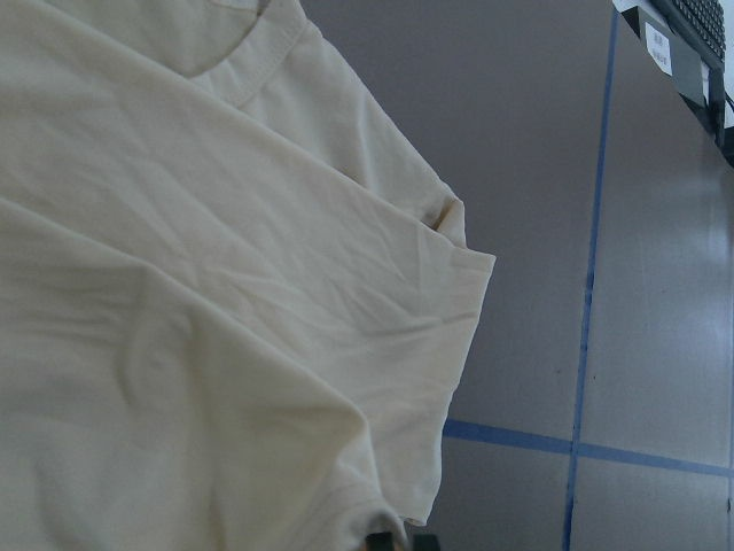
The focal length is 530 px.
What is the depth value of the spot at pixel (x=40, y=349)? roughly 16.2 cm
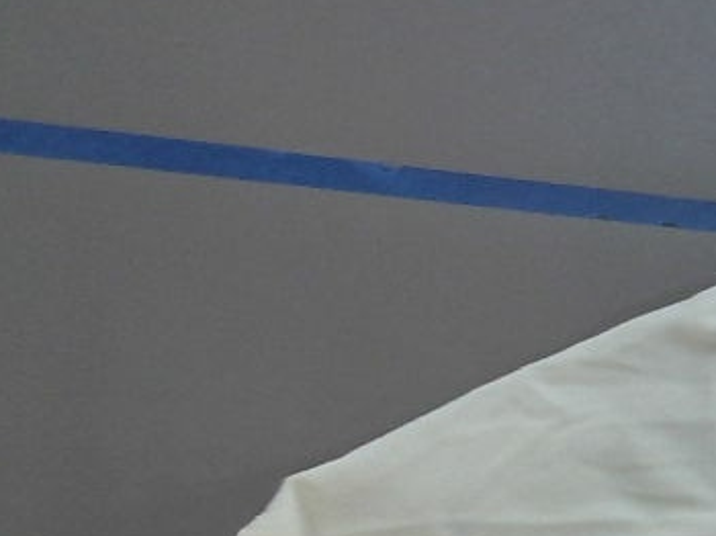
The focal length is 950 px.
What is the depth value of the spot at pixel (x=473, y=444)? roughly 24.0 cm
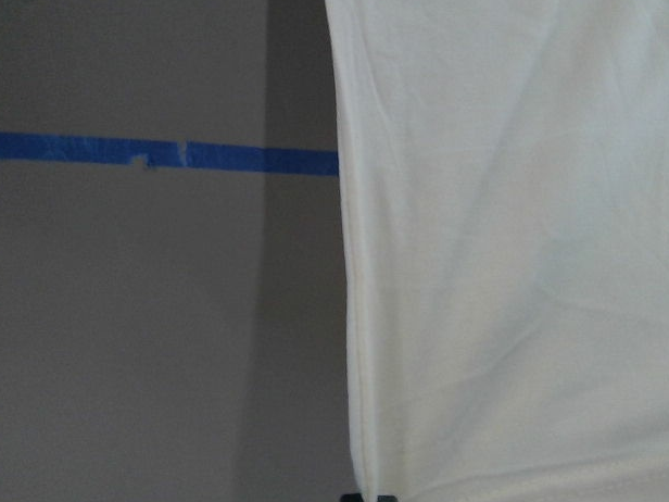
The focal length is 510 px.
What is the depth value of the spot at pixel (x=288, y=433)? roughly 22.9 cm
